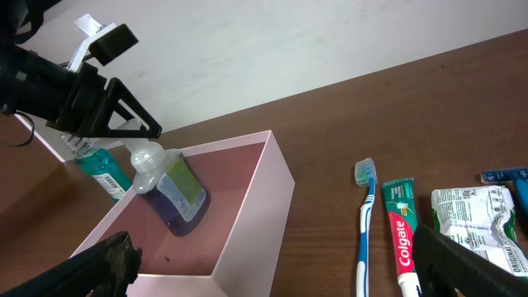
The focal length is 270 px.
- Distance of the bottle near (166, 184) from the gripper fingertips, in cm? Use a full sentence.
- The gap from the gripper tips to the bottle near (166, 184) is around 28 centimetres.
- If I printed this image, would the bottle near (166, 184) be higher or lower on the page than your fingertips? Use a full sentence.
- The bottle near (166, 184) is higher in the image.
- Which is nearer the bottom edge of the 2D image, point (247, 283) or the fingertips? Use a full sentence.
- Point (247, 283) is closer to the bottom edge than the fingertips.
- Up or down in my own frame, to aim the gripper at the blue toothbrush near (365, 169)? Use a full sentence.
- For pointing at the blue toothbrush near (365, 169), the required vertical shift in the tool frame is down.
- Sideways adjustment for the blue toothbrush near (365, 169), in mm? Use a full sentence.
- The off-center distance of the blue toothbrush near (365, 169) from the gripper centerline is 126 millimetres right.
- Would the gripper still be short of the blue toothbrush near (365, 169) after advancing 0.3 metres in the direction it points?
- No
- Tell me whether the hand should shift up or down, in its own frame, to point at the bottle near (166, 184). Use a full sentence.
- For pointing at the bottle near (166, 184), the required vertical shift in the end effector's frame is down.
